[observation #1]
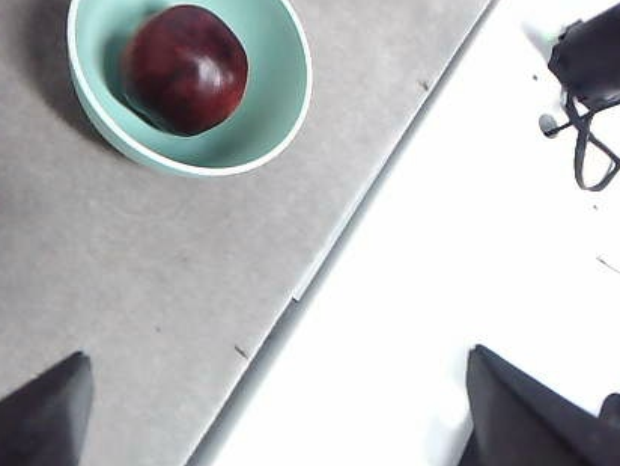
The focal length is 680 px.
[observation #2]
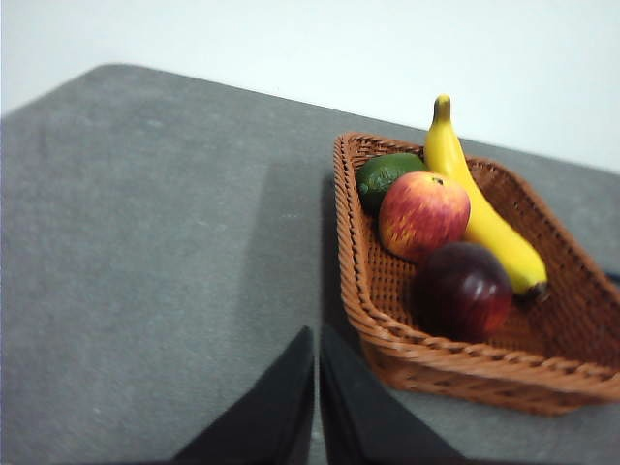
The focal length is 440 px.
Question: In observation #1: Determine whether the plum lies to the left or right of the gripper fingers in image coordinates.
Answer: left

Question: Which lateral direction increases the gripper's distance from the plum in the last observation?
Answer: left

